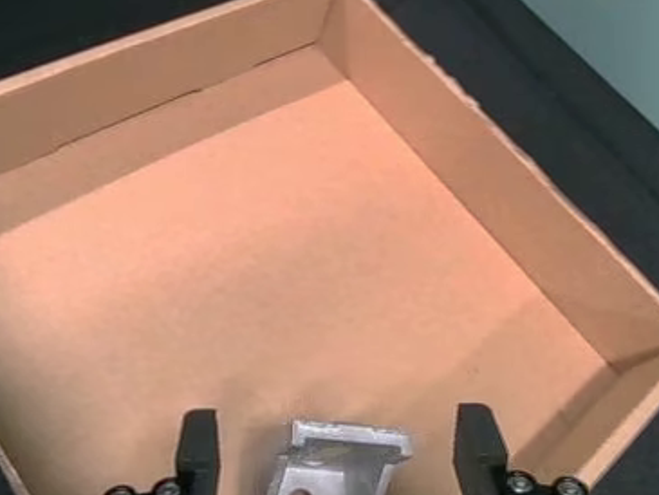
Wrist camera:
Q: Distance from camera to the box at x=96, y=84: does it exceed 20 centimeters?
(1) Yes
(2) No
A: 1
Q: What's nearer the camera in this picture, the point at x=542, y=136 or the point at x=199, y=264?
(1) the point at x=542, y=136
(2) the point at x=199, y=264
A: 2
Q: For this photo, is the point at x=123, y=2 or the point at x=40, y=336 closer to the camera?
(1) the point at x=40, y=336
(2) the point at x=123, y=2
A: 1
Q: From this vantage point, how far off is the point at x=419, y=333?
(1) 9.5 centimeters
(2) 15.8 centimeters
(3) 5.7 centimeters
(4) 26.3 centimeters
A: 4
Q: Estimate the camera's range to the point at x=116, y=46.
(1) 23.6 centimeters
(2) 42.3 centimeters
A: 1
Q: What depth does the camera see the point at x=434, y=6 at?
(1) 21.5 centimeters
(2) 36.0 centimeters
A: 2
Q: Taking depth into account, what's the distance between the point at x=40, y=336 and the point at x=199, y=264?
(1) 11.0 centimeters
(2) 5.8 centimeters
(3) 1.6 centimeters
(4) 3.0 centimeters
A: 2
Q: Find the real distance, not the image one, between the point at x=419, y=333 and the box at x=96, y=84.
(1) 7.0 centimeters
(2) 30.1 centimeters
(3) 14.5 centimeters
(4) 3.4 centimeters
A: 3
